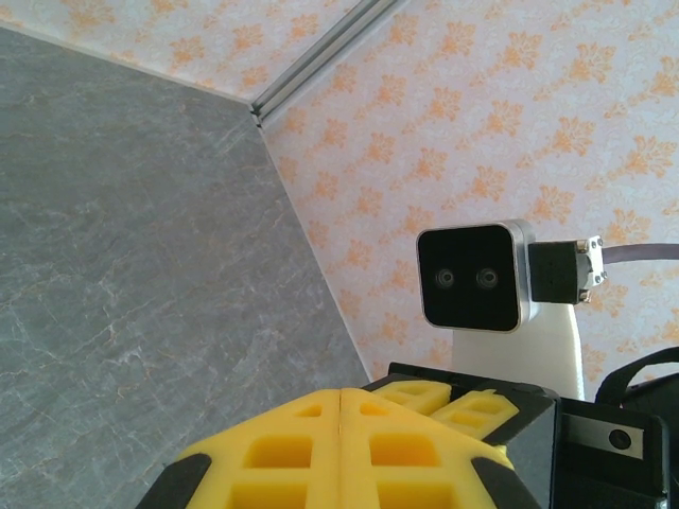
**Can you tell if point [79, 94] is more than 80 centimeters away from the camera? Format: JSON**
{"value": false}

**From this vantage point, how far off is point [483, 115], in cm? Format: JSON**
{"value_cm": 61.8}

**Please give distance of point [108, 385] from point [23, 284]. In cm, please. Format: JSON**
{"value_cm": 10.9}

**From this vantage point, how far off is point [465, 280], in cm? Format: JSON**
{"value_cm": 16.4}

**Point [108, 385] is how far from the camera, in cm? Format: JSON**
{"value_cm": 35.8}

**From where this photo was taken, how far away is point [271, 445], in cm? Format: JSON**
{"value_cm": 7.1}

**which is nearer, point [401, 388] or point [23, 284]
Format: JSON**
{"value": "point [401, 388]"}

